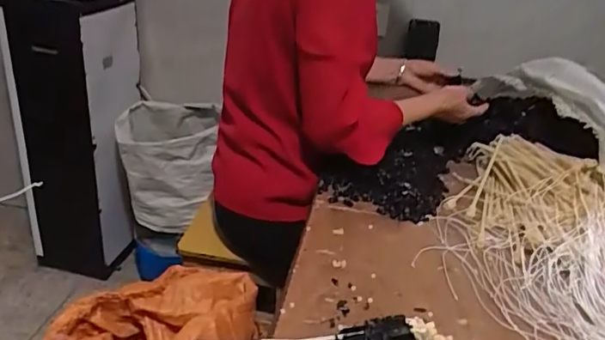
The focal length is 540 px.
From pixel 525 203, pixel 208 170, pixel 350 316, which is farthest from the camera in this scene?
pixel 208 170

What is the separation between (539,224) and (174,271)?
57.3 centimetres

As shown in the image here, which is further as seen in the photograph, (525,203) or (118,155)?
(118,155)

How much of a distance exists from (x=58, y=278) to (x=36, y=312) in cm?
12.1

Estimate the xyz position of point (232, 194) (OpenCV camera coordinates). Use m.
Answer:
(-0.127, 0.044, 0.985)

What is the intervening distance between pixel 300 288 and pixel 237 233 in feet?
1.158

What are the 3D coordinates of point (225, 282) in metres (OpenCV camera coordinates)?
(-0.128, 0.186, 0.905)

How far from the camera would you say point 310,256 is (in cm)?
70.7

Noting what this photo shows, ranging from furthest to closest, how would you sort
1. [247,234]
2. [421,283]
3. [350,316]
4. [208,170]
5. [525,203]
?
[208,170], [247,234], [525,203], [421,283], [350,316]

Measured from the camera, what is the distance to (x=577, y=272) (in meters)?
0.686

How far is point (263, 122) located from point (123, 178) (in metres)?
0.650

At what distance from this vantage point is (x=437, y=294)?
661mm

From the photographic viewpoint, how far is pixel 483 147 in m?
0.983

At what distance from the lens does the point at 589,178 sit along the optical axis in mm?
770

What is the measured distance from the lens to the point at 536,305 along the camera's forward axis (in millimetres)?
653

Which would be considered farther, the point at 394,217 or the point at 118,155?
the point at 118,155

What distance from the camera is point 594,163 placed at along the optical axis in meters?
0.792

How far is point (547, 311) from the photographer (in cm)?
64.2

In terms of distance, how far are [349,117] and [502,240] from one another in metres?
0.289

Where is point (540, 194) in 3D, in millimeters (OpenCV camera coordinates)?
(343, 35, 783)

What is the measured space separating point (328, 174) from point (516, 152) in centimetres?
31.6

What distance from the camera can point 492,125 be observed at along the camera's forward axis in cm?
103.5

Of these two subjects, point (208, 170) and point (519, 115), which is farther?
point (208, 170)
